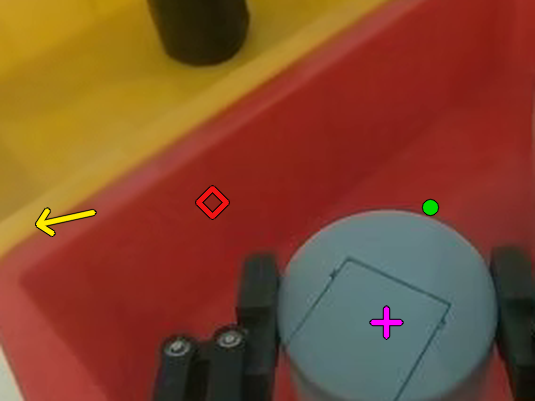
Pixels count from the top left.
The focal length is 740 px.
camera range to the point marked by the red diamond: 24.4 centimeters
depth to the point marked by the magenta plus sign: 16.1 centimeters
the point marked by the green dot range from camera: 28.5 centimeters
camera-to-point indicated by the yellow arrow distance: 21.9 centimeters
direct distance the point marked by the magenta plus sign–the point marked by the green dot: 13.2 centimeters
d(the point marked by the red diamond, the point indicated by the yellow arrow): 5.3 centimeters
